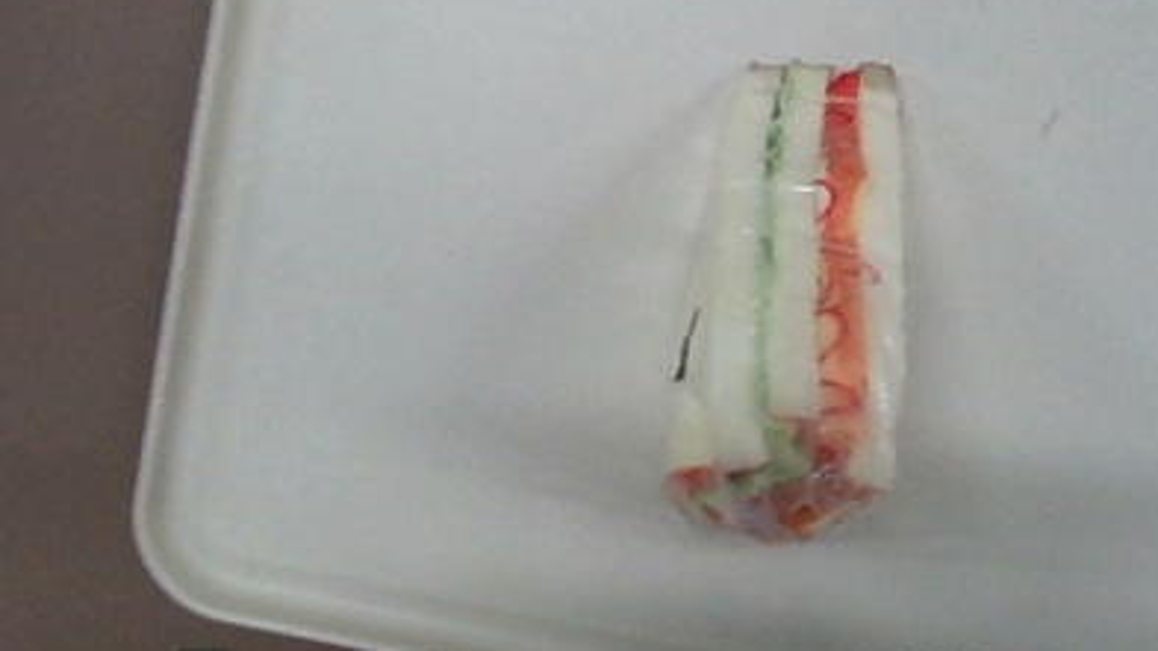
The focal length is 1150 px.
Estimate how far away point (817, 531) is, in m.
0.343
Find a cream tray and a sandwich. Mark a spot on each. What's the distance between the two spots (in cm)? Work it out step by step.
Cream tray: pixel (428, 86), depth ≈ 35.5 cm
Sandwich: pixel (791, 304), depth ≈ 30.7 cm
Offset in the image plane ≈ 12.7 cm
Depth offset = 35.5 - 30.7 = 4.8 cm
Total distance = √(offset in the image plane² + depth offset²) = √(12.7² + 4.8²) = 13.6 cm
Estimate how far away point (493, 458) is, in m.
0.367
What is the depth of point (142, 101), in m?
0.360
